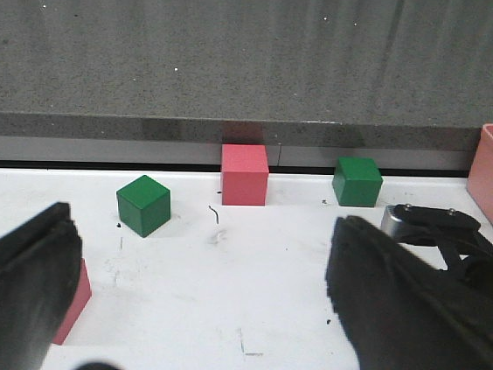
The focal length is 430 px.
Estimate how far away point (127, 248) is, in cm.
51.5
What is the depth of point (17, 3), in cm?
95.1
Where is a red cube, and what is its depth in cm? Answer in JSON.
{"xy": [245, 172], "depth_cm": 54.7}
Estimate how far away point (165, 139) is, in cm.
60.8
